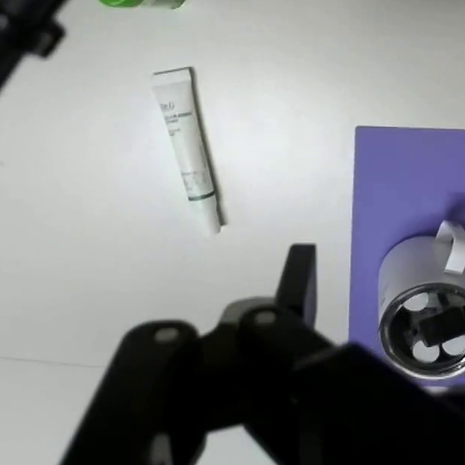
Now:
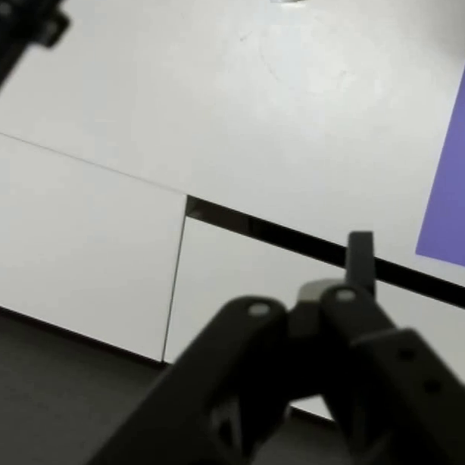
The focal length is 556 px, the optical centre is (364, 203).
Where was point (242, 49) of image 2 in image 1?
[186, 265]
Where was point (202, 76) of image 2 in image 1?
[159, 289]
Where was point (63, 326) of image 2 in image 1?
out of view
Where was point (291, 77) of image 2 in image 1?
[227, 278]
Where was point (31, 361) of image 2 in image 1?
out of view
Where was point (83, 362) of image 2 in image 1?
out of view
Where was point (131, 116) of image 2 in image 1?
[107, 327]
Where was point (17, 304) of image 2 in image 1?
out of view
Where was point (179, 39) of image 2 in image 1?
[136, 267]
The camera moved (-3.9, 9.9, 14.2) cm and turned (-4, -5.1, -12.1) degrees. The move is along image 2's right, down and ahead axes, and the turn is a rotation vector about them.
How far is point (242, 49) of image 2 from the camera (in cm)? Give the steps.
In image 1: (186, 265)
Lens distortion: small
With the camera's turn undone = (186, 265) rotated by (4, 5.1, 12.1) degrees = (235, 193)
Shift in y = 193 - 49 = 144 px
Pixels from centre = 193 - 203 = -10 px
Depth = (focal length * move down - pixels from centre * move ahead) / shift = (556 * 9.9 - (-10) * 14.2) / 144 = (5504.4 - (-142)) / 144 = 5646.4 / 144 = 39.2 cm
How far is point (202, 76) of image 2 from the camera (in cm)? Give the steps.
In image 1: (159, 289)
Lens distortion: small
With the camera's turn undone = (159, 289) rotated by (4, 5.1, 12.1) degrees = (205, 210)
Shift in y = 210 - 76 = 134 px
Pixels from centre = 210 - 203 = 7 px
Depth = (focal length * move down - pixels from centre * move ahead) / shift = (556 * 9.9 - 7 * 14.2) / 134 = (5504.4 - 99.4) / 134 = 5405 / 134 = 40.3 cm
